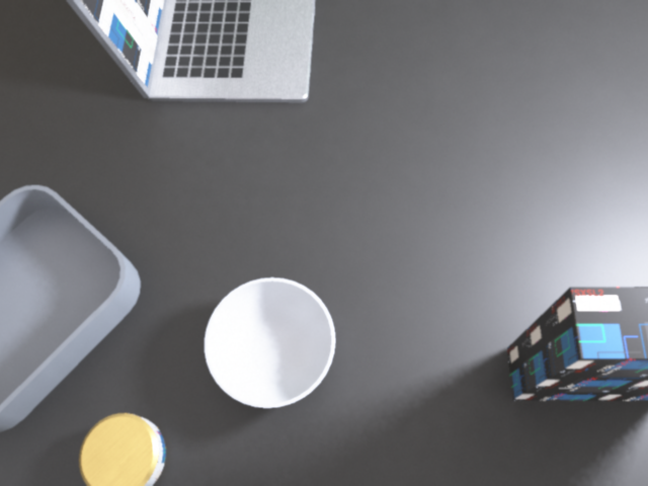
How far is the point at [329, 383] from where the picture was taken?
A. 700 millimetres B. 1147 millimetres
Answer: A
Any idea how far the bin at [8, 311] is from the box at [626, 344]?
A. 430 millimetres B. 278 millimetres C. 180 millimetres D. 665 millimetres
Answer: D
Judging by depth only, is the point at [94, 448] nearer to the viewer than the box at [626, 344]?
A. No B. Yes
Answer: A
Calculate the distance from the can at [123, 453] to the bowl at [269, 342].
A. 107 millimetres B. 194 millimetres
Answer: B
The bin at [8, 311] is further than the can at [123, 453] by how much?
A. 98 millimetres B. 201 millimetres C. 412 millimetres
Answer: A
